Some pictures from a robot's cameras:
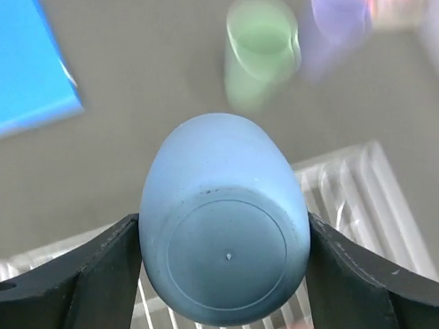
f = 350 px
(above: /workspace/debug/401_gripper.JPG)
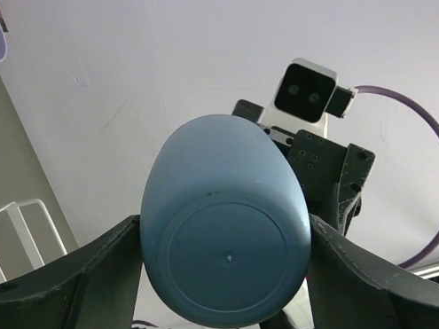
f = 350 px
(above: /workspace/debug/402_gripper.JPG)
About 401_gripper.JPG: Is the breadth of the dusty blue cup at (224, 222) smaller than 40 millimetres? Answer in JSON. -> {"estimate": false}
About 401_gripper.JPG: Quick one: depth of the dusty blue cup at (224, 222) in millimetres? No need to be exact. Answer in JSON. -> {"estimate_mm": 106}
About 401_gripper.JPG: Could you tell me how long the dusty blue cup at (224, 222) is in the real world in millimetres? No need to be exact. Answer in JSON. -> {"estimate_mm": 84}
